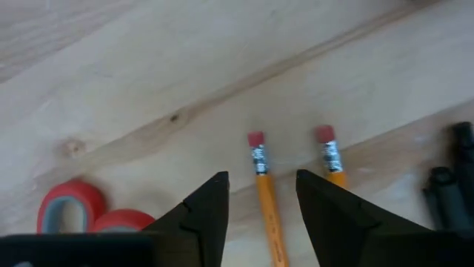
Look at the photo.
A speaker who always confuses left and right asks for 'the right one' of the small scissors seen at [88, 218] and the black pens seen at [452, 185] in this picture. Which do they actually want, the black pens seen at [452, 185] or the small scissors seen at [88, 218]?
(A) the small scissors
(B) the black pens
(A) the small scissors

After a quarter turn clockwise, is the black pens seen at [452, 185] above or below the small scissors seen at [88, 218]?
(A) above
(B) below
(B) below

